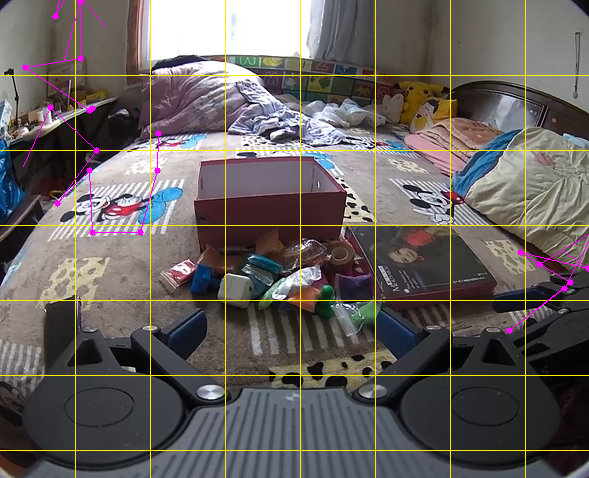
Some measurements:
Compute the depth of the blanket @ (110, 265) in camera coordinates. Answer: 43.5 centimetres.
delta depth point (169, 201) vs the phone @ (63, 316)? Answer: 33.0 centimetres.
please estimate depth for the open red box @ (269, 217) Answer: 48.9 centimetres.
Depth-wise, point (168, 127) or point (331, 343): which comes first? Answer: Point (331, 343).
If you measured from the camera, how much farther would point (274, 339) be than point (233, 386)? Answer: 6.4 centimetres.
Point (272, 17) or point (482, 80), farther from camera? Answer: Point (272, 17).
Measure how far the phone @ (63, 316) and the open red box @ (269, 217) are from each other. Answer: 40.3 centimetres.
